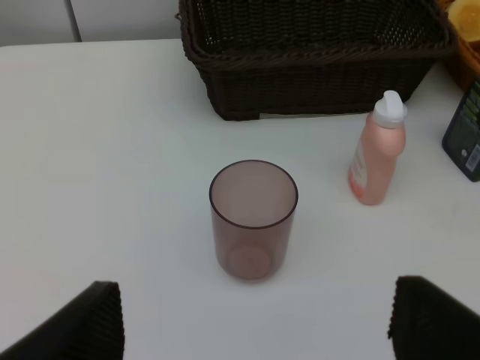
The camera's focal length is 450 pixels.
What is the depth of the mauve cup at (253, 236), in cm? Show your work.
True span ~ 10.9 cm
Opposite edges: (253, 160), (253, 282)
Span in pixels = 282 - 160 = 122 px
Distance from the camera = focal length * true span / span in pixels = 450 * 10.9 / 122 = 40.2 cm
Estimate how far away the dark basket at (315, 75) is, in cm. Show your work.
True span ~ 26.4 cm
Opposite edges: (189, 60), (436, 60)
Span in pixels = 436 - 189 = 247 px
Distance from the camera = focal length * true span / span in pixels = 450 * 26.4 / 247 = 48.1 cm
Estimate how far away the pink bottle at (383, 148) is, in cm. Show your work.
True span ~ 4.2 cm
Opposite edges: (359, 140), (400, 155)
Span in pixels = sqrt((400 - 359)**2 + (155 - 140)**2) = 44 px
Distance from the camera = focal length * true span / span in pixels = 450 * 4.2 / 44 = 43.0 cm
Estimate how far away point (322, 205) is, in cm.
47.2
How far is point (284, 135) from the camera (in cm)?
53.8
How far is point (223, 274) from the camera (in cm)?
41.7
